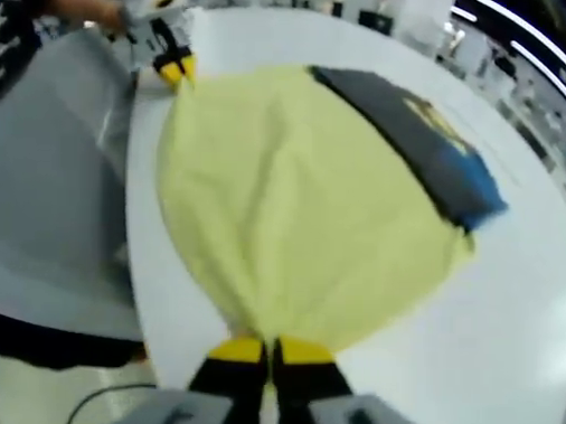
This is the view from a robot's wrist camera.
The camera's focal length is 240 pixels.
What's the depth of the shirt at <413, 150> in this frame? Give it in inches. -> approximately 9.1 in
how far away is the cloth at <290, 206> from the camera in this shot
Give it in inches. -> approximately 6.4 in
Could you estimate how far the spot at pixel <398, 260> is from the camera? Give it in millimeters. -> approximately 150 mm
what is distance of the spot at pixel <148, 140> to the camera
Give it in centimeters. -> approximately 19.8 cm
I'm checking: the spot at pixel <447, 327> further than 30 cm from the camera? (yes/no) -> no
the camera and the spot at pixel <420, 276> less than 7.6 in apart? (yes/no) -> yes
